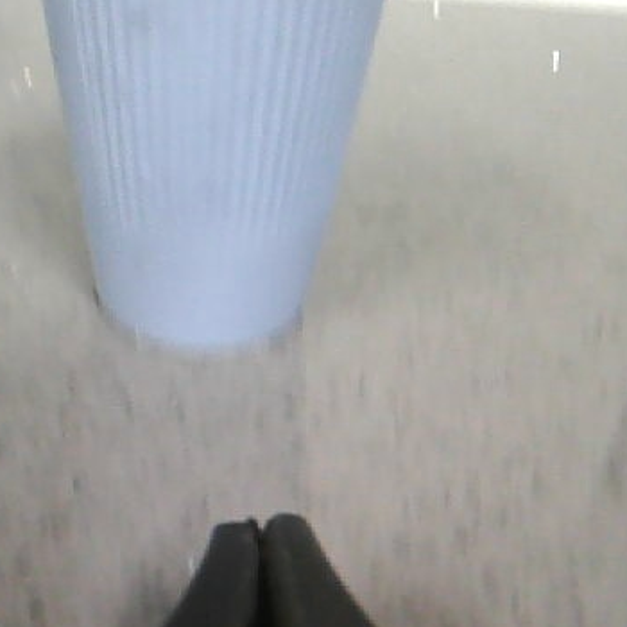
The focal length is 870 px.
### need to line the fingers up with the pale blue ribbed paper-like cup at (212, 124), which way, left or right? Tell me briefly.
left

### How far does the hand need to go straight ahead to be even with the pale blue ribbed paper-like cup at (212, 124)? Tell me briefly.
Roughly 8.4 cm.

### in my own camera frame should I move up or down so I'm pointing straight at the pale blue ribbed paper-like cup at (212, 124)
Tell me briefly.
Up, in the camera frame.

